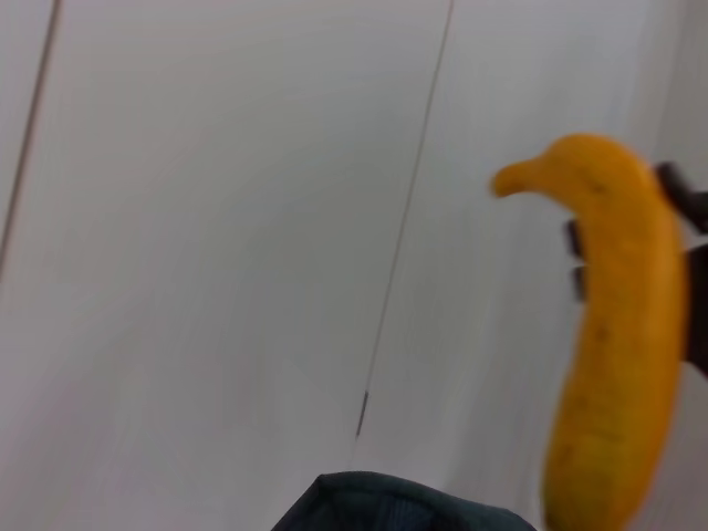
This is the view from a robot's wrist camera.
### Which is the more distant of the surface at (162, 243) and the surface at (403, 178)?
surface at (403, 178)

### Give the depth of the surface at (407, 267) relative to the camera. I need it in cm.
65.4

### What distance separates the surface at (392, 155) from the camera in cm?
59.0

### Is the surface at (326, 77) in excess of 74 cm from the lens?
no

### Looking at this photo, what's the depth of the surface at (316, 301) in cm?
53.7

### I need the actual distance from the surface at (407, 267) to the surface at (162, 243), not the on-screen one. I need it in cm.
30.8

### Say the depth of the surface at (699, 79). I need it in cm.
156.2

### Compute the norm of the vector from the surface at (403, 178) to the surface at (699, 79). I need it in cm.
126.4

